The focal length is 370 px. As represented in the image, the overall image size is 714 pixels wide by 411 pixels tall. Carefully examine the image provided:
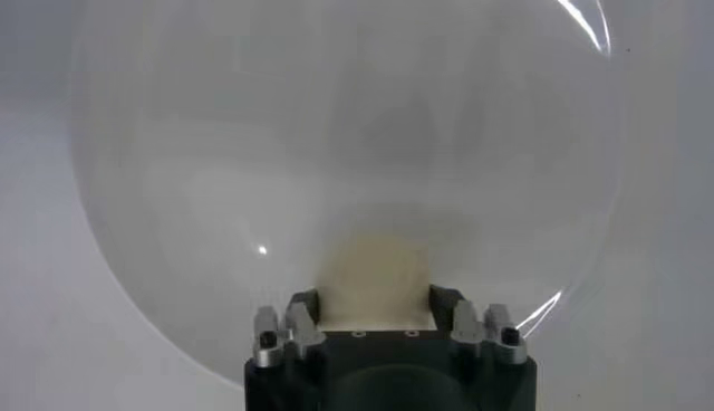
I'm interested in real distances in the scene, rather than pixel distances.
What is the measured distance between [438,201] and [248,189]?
116mm

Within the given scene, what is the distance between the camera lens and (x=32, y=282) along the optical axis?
21.2cm

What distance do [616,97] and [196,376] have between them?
318 mm

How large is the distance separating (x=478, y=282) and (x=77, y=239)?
0.24 m

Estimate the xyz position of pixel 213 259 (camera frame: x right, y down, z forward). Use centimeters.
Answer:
(-8.8, 2.8, 22.1)

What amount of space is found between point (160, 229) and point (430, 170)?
0.17 m

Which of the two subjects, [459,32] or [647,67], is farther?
[647,67]

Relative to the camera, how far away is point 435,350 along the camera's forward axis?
151 mm

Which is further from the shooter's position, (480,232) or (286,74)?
(480,232)

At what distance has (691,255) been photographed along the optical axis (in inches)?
10.23

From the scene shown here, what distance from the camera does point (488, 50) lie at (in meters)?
0.22

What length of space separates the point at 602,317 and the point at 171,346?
291 millimetres

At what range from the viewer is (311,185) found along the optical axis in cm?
22.1

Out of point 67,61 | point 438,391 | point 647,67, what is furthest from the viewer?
point 647,67

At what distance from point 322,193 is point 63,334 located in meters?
0.18

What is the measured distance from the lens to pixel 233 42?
0.662ft

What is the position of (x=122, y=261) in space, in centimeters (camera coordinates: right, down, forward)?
(-14.0, 2.9, 21.4)

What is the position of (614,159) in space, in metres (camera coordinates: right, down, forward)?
(0.163, -0.034, 0.233)

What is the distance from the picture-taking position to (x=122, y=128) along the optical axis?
0.20 metres

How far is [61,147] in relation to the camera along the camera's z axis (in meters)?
0.20

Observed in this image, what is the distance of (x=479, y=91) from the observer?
8.73 inches

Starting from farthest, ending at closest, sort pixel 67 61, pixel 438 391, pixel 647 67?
pixel 647 67, pixel 67 61, pixel 438 391

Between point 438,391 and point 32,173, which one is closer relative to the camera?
point 438,391
